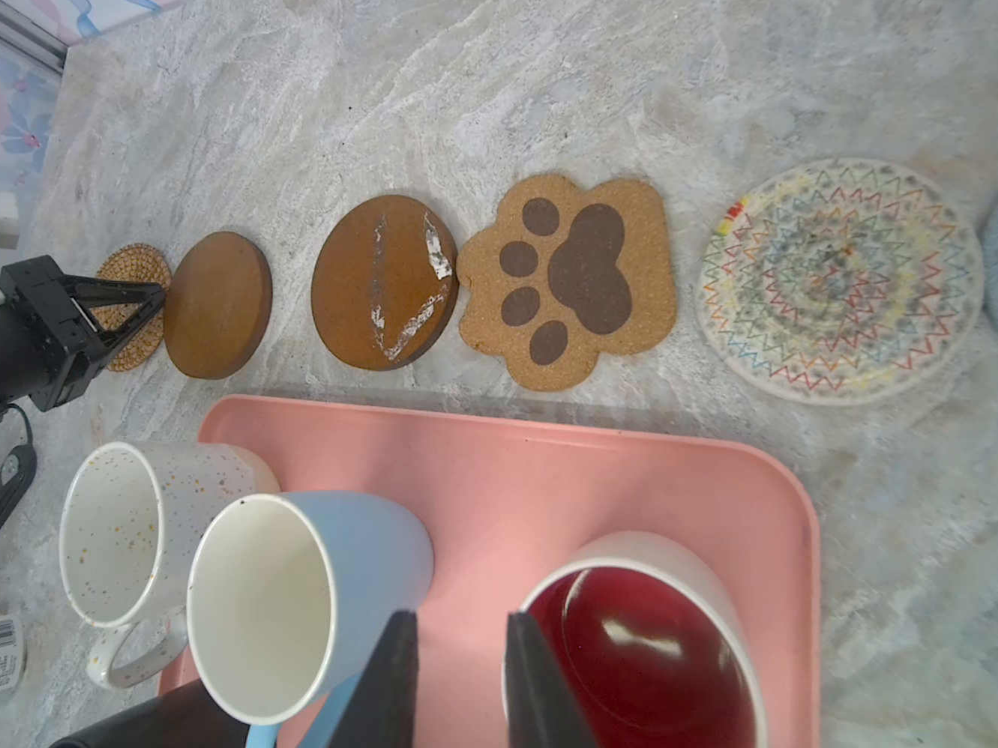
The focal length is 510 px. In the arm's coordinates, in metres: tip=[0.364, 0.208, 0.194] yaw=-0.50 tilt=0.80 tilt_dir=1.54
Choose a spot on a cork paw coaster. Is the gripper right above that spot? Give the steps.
Cork paw coaster: pixel (566, 275)
Where the gripper would land: (582, 566)
Offset right in the image ≈ -0.021 m
Offset up in the image ≈ 0.134 m
Image right, in the arm's axes = (cos(yaw), sin(yaw)) = (cos(-0.50), sin(-0.50)) = (0.878, -0.479)
Image up, in the arm's axes = (-sin(yaw), cos(yaw)) = (0.479, 0.878)
Move = offset right × image right + offset up × image up = -0.021 × (0.878, -0.479) + 0.134 × (0.479, 0.878) = (0.046, 0.128) m
New position = tip + move = (0.364, 0.208) + (0.046, 0.128) = (0.410, 0.336) m
Length of the move = √(0.046² + 0.128²) = 0.136 m
Lined up (within 0.02 m)? 0.136 ≥ 0.02, so no
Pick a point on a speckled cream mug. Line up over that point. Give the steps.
Speckled cream mug: pixel (166, 504)
Where the gripper would land: (582, 566)
Offset right in the image ≈ -0.210 m
Offset up in the image ≈ 0.014 m
Image right, in the arm's axes = (cos(yaw), sin(yaw)) = (cos(-0.50), sin(-0.50)) = (0.878, -0.479)
Image up, in the arm's axes = (-sin(yaw), cos(yaw)) = (0.479, 0.878)
Move = offset right × image right + offset up × image up = -0.210 × (0.878, -0.479) + 0.014 × (0.479, 0.878) = (-0.178, 0.113) m
New position = tip + move = (0.364, 0.208) + (-0.178, 0.113) = (0.186, 0.321) m
Length of the move = √((-0.178)² + 0.113²) = 0.211 m
Lined up before the move (within 0.02 m)? 0.211 ≥ 0.02, so no
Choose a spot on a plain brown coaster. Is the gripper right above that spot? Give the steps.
Plain brown coaster: pixel (221, 291)
Where the gripper would land: (582, 566)
Offset right in the image ≈ -0.293 m
Offset up in the image ≈ 0.160 m
Image right, in the arm's axes = (cos(yaw), sin(yaw)) = (cos(-0.50), sin(-0.50)) = (0.878, -0.479)
Image up, in the arm's axes = (-sin(yaw), cos(yaw)) = (0.479, 0.878)
Move = offset right × image right + offset up × image up = -0.293 × (0.878, -0.479) + 0.160 × (0.479, 0.878) = (-0.181, 0.281) m
New position = tip + move = (0.364, 0.208) + (-0.181, 0.281) = (0.183, 0.489) m
Length of the move = √((-0.181)² + 0.281²) = 0.334 m
Lined up (within 0.02 m)? 0.334 ≥ 0.02, so no
